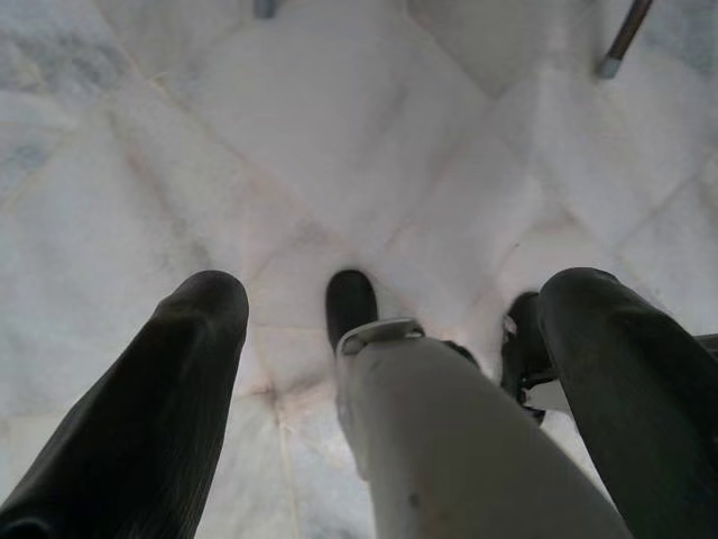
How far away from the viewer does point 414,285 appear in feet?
1.99

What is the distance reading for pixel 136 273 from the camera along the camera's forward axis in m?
0.58

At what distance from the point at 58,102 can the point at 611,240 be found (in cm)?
73.8

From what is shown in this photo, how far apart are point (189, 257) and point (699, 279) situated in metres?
0.70

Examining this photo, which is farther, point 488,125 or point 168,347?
point 488,125

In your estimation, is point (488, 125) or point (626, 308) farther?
point (488, 125)

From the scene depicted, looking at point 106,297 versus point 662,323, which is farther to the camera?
point 106,297

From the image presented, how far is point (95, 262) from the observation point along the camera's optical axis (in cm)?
57.8

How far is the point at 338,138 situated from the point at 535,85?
0.27m

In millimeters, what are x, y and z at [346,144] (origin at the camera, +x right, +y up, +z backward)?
(-23, 159, -586)

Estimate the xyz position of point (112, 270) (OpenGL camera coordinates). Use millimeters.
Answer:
(-320, -2, -580)

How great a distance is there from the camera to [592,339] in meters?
0.08

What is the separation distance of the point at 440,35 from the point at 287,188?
10.92 inches

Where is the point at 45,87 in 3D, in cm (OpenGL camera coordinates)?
(-39.2, 22.3, -55.9)

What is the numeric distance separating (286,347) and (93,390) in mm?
544

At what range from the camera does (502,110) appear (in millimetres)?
599

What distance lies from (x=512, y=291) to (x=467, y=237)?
0.10m

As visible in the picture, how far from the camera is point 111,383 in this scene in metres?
0.06

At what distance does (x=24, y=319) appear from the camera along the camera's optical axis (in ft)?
1.90

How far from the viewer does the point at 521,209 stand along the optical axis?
610 millimetres

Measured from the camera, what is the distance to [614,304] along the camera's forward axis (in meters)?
0.08
